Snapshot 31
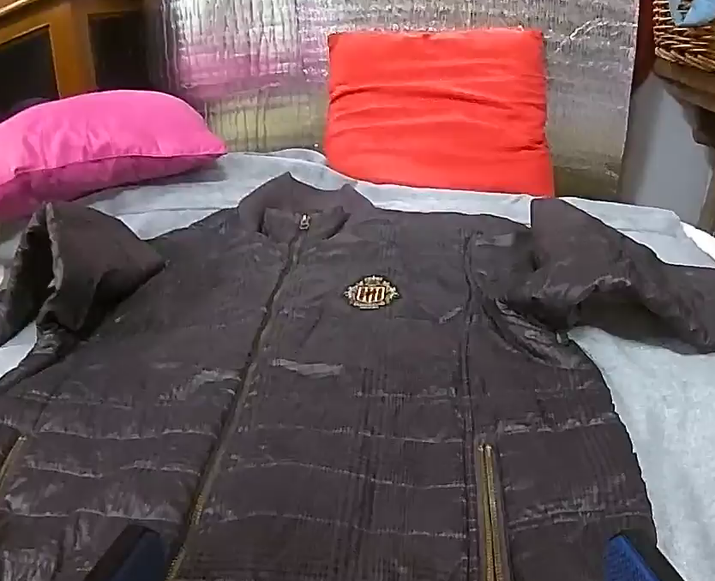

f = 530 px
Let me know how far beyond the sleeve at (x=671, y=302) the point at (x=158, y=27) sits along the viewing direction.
Approx. 0.578 m
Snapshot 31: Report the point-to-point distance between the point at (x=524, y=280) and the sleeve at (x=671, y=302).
Approx. 0.139 m
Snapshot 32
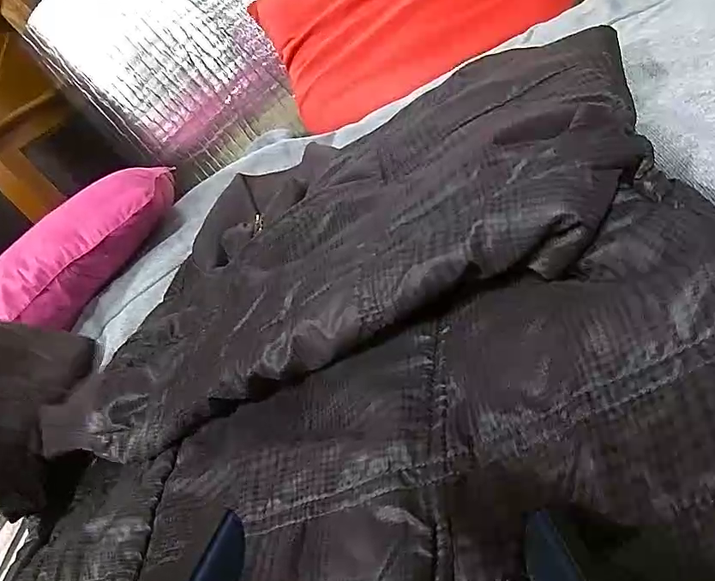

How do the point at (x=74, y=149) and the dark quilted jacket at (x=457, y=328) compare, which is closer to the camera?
The dark quilted jacket at (x=457, y=328)
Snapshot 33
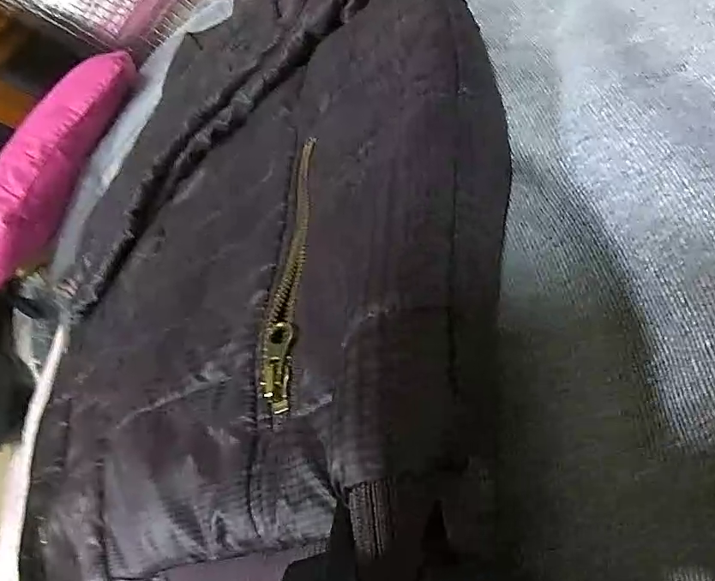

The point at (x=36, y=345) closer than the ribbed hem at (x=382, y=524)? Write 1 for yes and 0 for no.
0
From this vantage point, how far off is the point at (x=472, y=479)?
Approx. 0.107 m
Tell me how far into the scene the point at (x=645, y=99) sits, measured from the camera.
Approx. 0.144 m
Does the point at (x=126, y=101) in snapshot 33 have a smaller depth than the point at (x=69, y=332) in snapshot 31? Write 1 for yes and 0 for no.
0
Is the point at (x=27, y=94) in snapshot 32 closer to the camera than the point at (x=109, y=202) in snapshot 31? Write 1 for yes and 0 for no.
0
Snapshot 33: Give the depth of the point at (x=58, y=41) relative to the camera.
Approx. 0.971 m
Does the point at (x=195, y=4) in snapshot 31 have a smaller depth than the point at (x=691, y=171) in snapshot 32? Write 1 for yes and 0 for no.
0
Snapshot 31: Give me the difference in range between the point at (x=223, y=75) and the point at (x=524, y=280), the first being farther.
Approx. 0.587 m
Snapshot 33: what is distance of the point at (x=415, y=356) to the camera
Approx. 0.118 m
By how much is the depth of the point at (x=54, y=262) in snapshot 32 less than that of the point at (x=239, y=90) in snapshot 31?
0.560 m
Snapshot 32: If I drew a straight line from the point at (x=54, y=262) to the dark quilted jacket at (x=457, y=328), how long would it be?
Approx. 0.493 m
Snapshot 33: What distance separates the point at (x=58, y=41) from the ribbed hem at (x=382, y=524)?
Approx. 1.281 m
